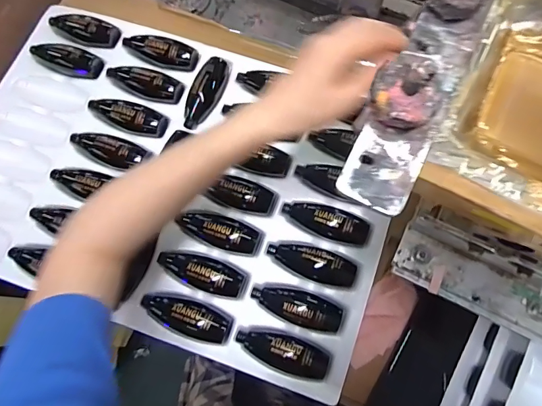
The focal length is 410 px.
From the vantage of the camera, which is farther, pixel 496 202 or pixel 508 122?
pixel 508 122

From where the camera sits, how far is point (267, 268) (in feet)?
1.580

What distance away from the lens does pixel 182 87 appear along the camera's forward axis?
54.0cm

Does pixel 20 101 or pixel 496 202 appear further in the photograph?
pixel 20 101

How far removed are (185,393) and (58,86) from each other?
0.541 m

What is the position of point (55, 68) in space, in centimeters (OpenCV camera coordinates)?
(-29.9, -18.7, 57.6)

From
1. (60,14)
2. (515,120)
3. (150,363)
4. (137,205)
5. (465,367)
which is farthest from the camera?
(150,363)

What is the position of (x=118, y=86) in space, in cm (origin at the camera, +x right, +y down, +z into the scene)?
(-20.7, -16.0, 56.3)

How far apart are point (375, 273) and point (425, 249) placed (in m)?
0.128

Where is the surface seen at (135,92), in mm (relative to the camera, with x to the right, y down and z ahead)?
(-187, -153, 568)

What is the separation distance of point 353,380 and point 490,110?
346 millimetres

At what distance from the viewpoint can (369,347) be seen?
461 mm

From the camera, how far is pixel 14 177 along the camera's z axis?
21.19 inches

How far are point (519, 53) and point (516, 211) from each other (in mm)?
105

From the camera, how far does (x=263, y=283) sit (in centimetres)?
47.8

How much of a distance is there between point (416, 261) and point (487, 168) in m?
0.162

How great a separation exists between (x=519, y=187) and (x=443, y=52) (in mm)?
77

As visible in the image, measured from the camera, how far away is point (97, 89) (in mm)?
560

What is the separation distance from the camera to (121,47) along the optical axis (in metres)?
0.572

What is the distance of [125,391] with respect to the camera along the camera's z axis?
1.322 meters

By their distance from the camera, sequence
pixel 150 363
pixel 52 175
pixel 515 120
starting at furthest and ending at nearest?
1. pixel 150 363
2. pixel 52 175
3. pixel 515 120

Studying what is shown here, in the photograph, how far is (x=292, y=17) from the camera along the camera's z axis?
1.909ft

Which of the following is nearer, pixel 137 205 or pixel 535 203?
pixel 535 203
